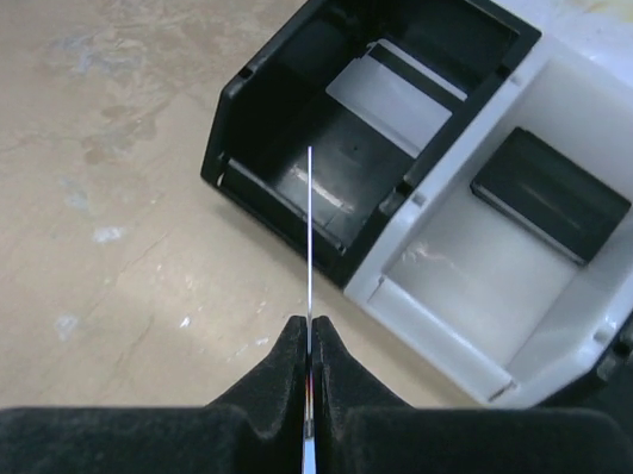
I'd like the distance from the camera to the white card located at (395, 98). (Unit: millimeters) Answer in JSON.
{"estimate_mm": 334}
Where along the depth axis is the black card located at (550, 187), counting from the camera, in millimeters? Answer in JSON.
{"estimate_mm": 308}
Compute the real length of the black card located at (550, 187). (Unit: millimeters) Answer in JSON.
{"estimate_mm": 91}
